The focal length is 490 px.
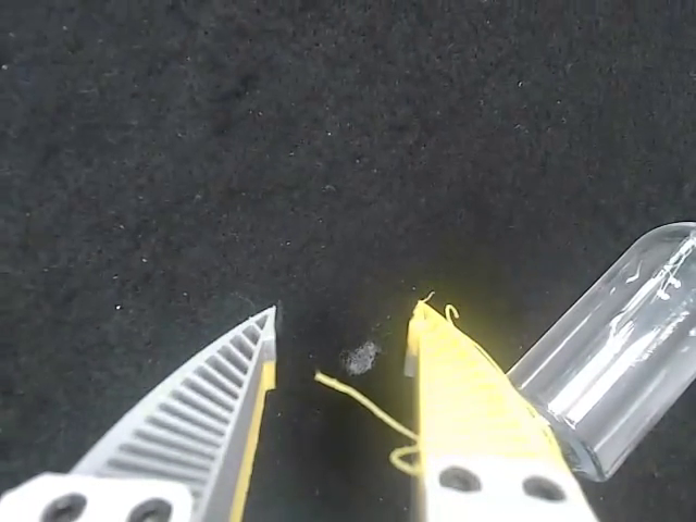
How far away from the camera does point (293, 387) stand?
0.157 m

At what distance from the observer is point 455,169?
0.169 meters

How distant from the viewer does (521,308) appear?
17.6 cm

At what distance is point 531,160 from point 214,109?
0.362 feet

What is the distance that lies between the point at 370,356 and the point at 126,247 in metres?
0.083

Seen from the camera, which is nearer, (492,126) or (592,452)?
(592,452)

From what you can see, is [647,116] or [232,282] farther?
[647,116]

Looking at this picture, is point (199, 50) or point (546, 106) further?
point (546, 106)

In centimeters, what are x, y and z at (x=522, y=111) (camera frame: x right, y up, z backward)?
(6.7, 5.1, -17.6)

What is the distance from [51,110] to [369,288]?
107 mm

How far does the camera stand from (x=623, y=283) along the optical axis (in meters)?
0.160

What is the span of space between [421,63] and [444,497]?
137 millimetres

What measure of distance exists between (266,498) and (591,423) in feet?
0.329

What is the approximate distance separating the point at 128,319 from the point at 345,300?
0.065 m

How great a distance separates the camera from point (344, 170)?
159 mm

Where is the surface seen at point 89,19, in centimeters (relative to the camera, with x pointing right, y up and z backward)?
(-7.0, 6.7, -14.2)

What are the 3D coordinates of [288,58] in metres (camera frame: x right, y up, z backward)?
(-0.014, 0.061, -0.155)

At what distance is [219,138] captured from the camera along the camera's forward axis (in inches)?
5.89

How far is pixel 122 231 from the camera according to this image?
0.471 ft

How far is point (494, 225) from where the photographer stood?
17.3cm

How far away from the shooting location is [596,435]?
143mm
